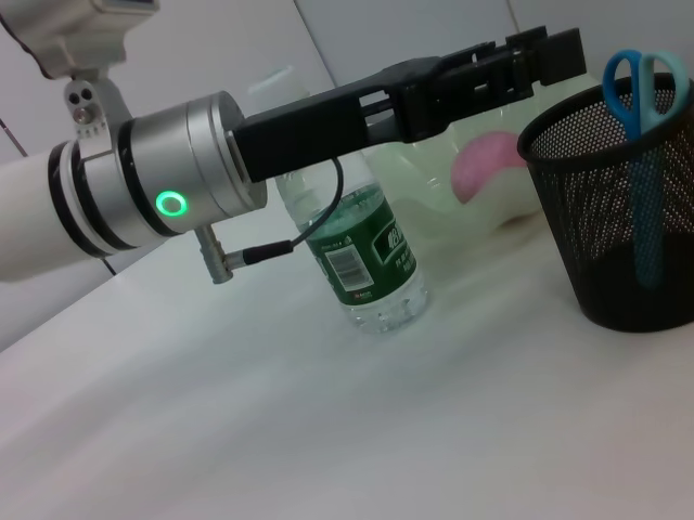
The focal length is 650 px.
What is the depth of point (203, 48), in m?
0.862
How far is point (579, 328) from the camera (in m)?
0.358
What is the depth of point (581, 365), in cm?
33.4
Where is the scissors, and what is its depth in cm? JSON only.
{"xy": [645, 98], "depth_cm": 31.9}
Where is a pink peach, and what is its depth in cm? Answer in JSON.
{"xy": [487, 172], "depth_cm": 47.0}
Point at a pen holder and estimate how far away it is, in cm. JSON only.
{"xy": [618, 228], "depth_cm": 31.0}
